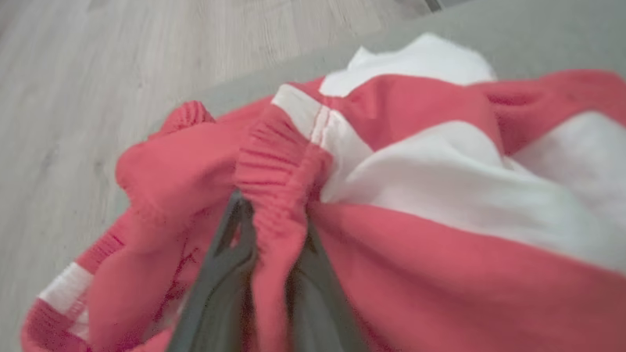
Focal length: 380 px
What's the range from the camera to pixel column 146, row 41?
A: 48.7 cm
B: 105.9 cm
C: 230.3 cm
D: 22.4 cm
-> B
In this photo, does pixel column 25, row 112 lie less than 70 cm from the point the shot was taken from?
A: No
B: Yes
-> A
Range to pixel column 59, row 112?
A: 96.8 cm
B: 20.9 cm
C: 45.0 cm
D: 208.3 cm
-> A
